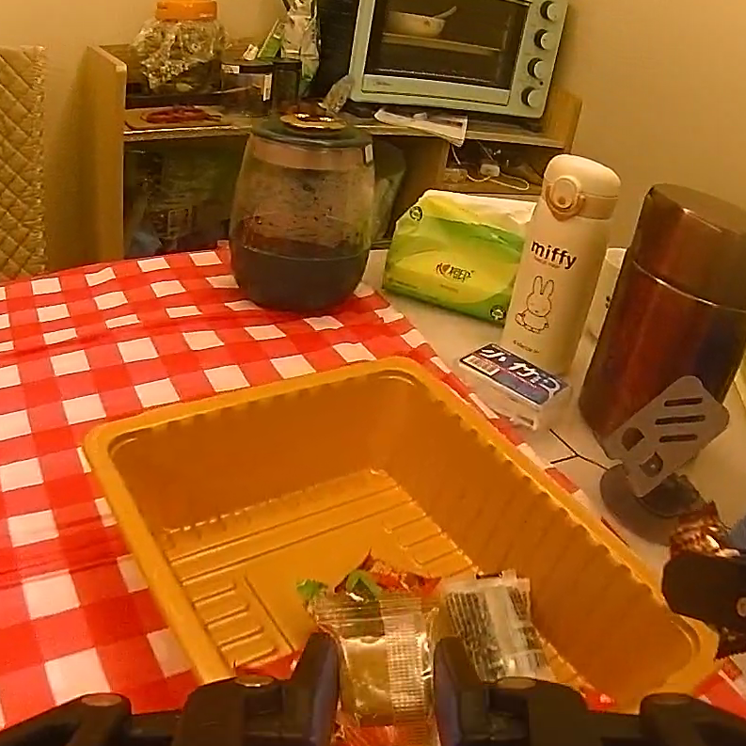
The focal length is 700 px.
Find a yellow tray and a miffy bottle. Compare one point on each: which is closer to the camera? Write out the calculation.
Yellow tray: pixel (243, 494), depth: about 40.3 cm
Miffy bottle: pixel (561, 252), depth: about 52.0 cm
Comparison: 40.3 < 52.0
Closer to the camera: yellow tray
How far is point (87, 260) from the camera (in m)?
1.24
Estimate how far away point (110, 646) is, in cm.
32.0
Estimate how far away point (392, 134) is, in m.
1.13
